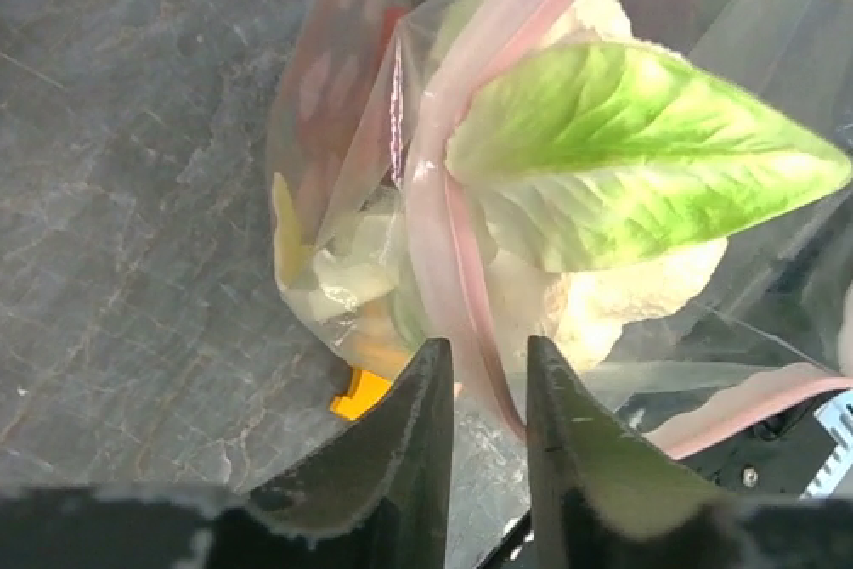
The green leaf at pixel (x=632, y=160), left or right of the fingertips, and how much? Tell me briefly. Probably 3.0 cm right.
